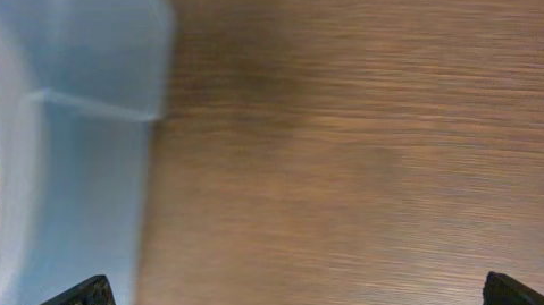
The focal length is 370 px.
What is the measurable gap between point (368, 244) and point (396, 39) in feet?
0.37

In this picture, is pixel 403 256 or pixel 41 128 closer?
pixel 403 256

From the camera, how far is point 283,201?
20.1 centimetres

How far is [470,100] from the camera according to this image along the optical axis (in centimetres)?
19.3

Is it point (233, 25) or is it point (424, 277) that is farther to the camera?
point (233, 25)

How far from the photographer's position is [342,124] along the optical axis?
7.91 inches

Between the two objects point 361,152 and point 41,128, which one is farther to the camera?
point 41,128

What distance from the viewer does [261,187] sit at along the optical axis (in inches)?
8.02

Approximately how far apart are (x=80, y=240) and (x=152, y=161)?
0.06 m

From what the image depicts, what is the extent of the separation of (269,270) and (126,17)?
168 mm

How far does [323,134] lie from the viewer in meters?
0.20

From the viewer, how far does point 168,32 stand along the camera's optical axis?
0.718 feet

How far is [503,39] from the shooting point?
193 mm

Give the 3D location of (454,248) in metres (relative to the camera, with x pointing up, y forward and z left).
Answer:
(-0.051, 0.187, -0.096)

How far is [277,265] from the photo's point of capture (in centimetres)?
19.9

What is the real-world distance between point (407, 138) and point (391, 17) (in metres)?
0.07

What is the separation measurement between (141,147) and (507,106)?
202 millimetres

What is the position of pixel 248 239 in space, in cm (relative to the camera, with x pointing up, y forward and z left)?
(-4.8, 20.2, 1.3)

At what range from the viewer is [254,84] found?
0.21 metres

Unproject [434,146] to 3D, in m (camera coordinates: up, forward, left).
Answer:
(0.003, 0.193, -0.087)

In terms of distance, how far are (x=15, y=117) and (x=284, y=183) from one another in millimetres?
166
